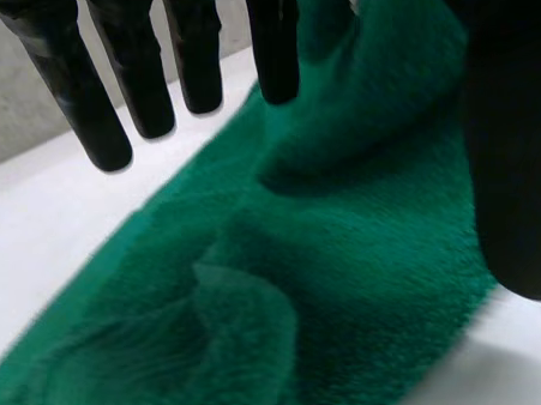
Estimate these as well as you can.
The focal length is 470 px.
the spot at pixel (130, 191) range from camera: 32.1 centimetres
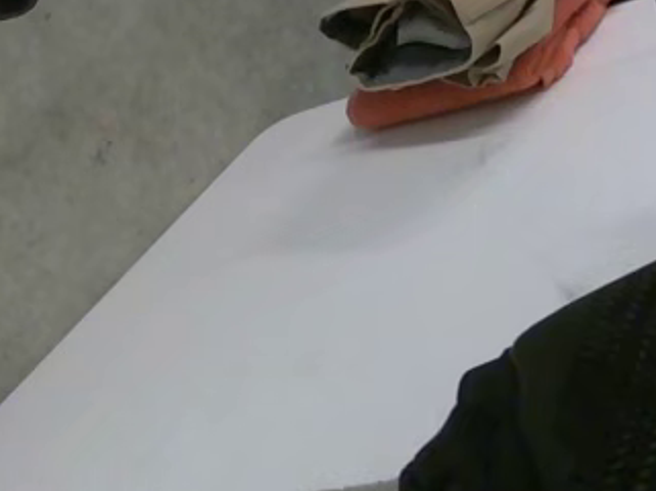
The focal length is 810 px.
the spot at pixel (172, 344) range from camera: 60.5 centimetres
